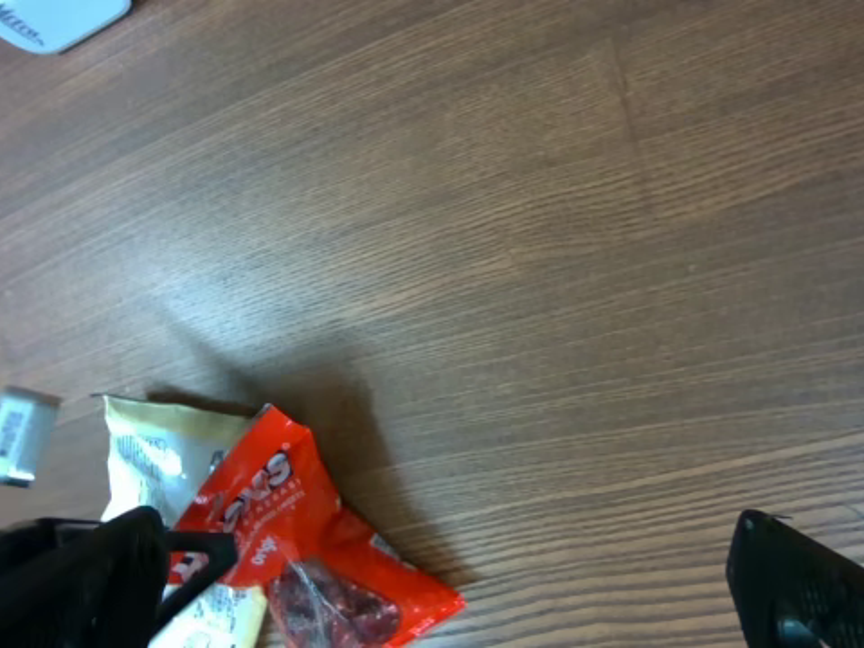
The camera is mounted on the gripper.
<question>In which direction, left or right, would the white barcode scanner at (x=31, y=33) need to slide to be horizontally centred in this wrist-camera image?
A. right
B. left</question>
<answer>A</answer>
<question>Does the orange pack at (x=351, y=596) have to be shifted right or left in the frame to come in line with the gripper?
A. left
B. right</question>
<answer>B</answer>
<question>The orange pack at (x=351, y=596) won't move. To reach it, does the white barcode scanner at (x=31, y=33) go up or down in the image?
A. down
B. up</question>
<answer>A</answer>
